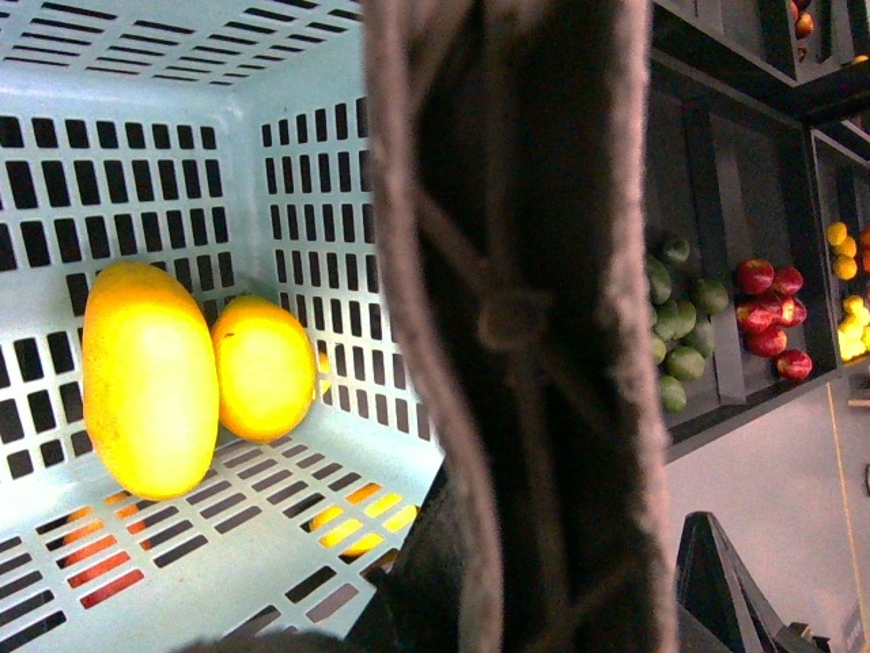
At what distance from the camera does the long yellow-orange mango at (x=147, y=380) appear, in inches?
roughly 9.9 inches
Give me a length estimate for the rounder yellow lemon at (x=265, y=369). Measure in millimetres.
roughly 83 millimetres
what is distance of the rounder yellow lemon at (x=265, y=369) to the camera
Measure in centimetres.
roughly 30.2 centimetres
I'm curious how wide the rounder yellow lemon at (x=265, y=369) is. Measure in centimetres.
roughly 5.6 centimetres
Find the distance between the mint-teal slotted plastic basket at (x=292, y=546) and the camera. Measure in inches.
roughly 10.1 inches
